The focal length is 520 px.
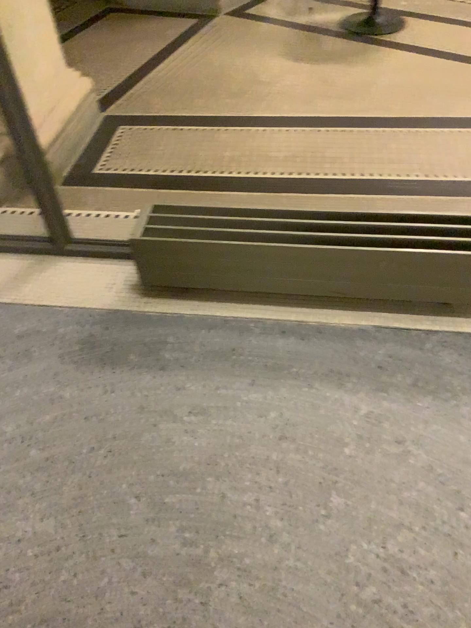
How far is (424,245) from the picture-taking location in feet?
5.13

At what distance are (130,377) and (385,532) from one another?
2.81 feet

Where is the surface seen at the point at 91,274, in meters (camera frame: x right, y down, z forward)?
(-0.55, -0.13, 1.99)

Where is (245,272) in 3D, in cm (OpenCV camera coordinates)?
(4, -12, 170)

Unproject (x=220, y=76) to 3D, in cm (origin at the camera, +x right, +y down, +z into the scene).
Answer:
(-9, -145, 325)

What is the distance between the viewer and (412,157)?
247 cm

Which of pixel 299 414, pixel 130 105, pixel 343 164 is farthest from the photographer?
pixel 130 105

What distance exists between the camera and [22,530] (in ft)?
4.35

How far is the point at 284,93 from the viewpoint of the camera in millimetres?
3025

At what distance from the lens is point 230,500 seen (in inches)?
53.1

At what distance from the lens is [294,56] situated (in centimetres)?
338

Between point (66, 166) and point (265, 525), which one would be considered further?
point (66, 166)

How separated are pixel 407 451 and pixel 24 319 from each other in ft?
4.40

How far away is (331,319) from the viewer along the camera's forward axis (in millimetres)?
1765

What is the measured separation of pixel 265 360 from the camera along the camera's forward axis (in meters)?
1.66

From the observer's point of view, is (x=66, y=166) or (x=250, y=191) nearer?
(x=250, y=191)

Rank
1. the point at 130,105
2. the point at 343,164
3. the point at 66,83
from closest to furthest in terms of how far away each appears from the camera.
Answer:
the point at 343,164 → the point at 66,83 → the point at 130,105

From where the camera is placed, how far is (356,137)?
263 cm

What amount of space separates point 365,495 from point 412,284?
2.26 ft

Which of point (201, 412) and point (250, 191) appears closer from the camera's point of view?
point (201, 412)

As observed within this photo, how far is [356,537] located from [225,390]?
0.55 m

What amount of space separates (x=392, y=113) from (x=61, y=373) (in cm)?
219

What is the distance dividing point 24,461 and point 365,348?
1.08 metres
